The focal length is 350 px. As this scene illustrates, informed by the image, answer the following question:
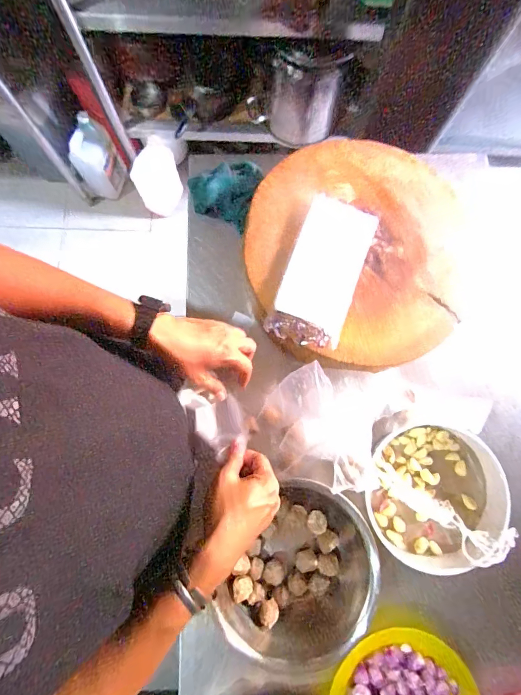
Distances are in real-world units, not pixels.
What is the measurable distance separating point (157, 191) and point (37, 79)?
50.3 centimetres

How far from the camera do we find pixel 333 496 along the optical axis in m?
0.498

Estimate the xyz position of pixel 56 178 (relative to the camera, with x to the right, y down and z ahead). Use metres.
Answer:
(-0.826, -0.684, 1.427)

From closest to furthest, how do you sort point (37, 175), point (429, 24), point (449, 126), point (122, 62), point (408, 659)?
point (408, 659), point (429, 24), point (122, 62), point (449, 126), point (37, 175)

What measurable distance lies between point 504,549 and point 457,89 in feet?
4.218

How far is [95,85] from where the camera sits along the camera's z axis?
1.156 metres

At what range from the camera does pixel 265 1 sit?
3.107ft

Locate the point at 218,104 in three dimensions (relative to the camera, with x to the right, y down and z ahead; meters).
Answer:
(-0.148, -0.851, 1.233)

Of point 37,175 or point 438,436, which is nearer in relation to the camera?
point 438,436

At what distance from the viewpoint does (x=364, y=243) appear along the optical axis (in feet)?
1.886

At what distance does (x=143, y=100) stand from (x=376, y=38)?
2.525 ft

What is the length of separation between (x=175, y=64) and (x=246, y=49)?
24.2 centimetres

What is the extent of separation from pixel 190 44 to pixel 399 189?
89.0 cm

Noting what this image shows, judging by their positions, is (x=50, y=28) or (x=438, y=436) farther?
(x=50, y=28)

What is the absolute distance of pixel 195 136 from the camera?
1.344 metres

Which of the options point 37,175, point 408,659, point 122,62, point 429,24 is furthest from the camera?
point 37,175

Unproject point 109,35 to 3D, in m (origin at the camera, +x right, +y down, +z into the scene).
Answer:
(-0.429, -0.885, 1.001)

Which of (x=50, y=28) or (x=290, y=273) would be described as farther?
(x=50, y=28)

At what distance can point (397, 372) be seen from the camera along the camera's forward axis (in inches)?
23.74

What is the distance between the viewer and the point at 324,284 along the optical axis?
0.554 metres

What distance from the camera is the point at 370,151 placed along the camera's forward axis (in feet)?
1.989

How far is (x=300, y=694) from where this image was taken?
514 mm

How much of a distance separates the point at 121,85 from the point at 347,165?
99.8 centimetres
